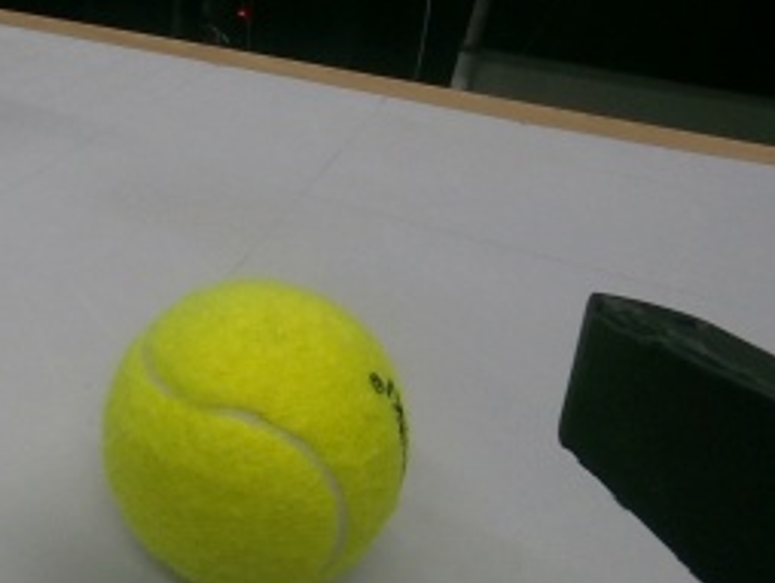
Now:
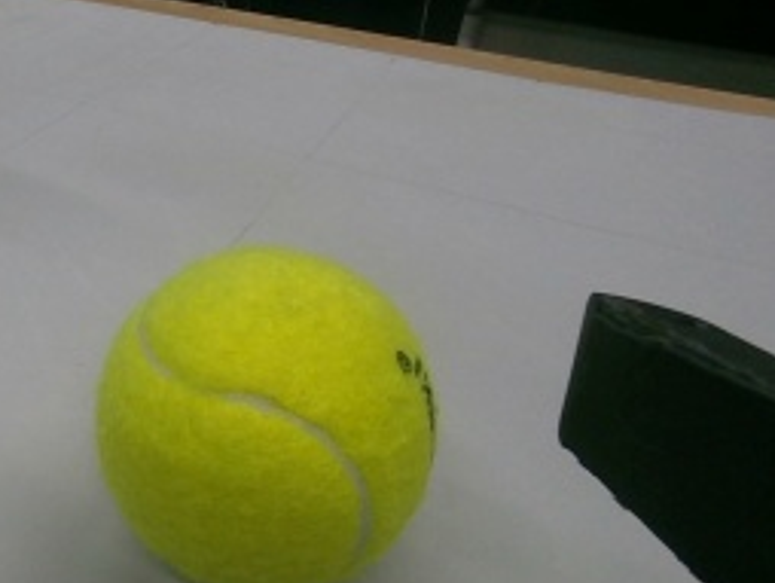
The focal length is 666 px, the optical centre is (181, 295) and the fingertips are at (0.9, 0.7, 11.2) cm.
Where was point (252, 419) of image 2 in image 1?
[241, 431]
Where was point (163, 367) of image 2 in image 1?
[163, 385]
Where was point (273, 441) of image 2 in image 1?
[259, 450]
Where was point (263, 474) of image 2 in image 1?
[251, 480]
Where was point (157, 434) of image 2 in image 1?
[158, 444]
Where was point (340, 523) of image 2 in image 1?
[319, 525]
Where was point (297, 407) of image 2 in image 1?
[281, 421]
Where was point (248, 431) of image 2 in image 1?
[237, 442]
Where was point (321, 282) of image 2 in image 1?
[304, 312]
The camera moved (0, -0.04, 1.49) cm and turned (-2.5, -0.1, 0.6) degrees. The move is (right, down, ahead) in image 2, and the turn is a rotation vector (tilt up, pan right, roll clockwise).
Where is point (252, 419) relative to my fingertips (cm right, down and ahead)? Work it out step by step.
Match in image 1: (241, 431)
Lens distortion: small, but the parallax is too slight for a reliable depth
Depth: about 10.2 cm
Right of the camera = (x - centre x) * depth / focal length = (252 - 181) * 10.2 / 666 = 1.1 cm
Down from the camera = (y - centre y) * depth / focal length = (419 - 295) * 10.2 / 666 = 1.9 cm
From the fingertips = (right, down, depth) - fingertips = (1.1, 1.9, 10.2) - (0.9, 0.7, 11.2) = (0.2, 1.2, -1.0) cm
Between the fingers? yes
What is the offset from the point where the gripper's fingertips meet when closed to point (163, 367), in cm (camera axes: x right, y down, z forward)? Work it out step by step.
Match in image 1: (163, 385)
Lens distortion: small
Without the rotation = (163, 385) rotated by (2.5, 0.1, -0.6) degrees = (165, 356)
Disparity in y = 356 - 367 = -11 px
Pixels from centre = 356 - 295 = 61 px
Depth = (focal length * move down - pixels from centre * move ahead) / disparity = (666 * (-0.04) - 61 * 1.49) / (-11) = (-26.64 - 90.89) / (-11) = -117.53 / (-11) = 10.7 cm
Right of the camera = (x - centre x) * depth / focal length = (163 - 181) * 10.7 / 666 = -0.3 cm
Down from the camera = (y - centre y) * depth / focal length = (367 - 295) * 10.7 / 666 = 1.2 cm
From the fingertips = (right, down, depth) - fingertips = (-0.3, 1.2, 10.7) - (0.9, 0.7, 11.2) = (-1.2, 0.5, -0.5) cm
Between the fingers? yes
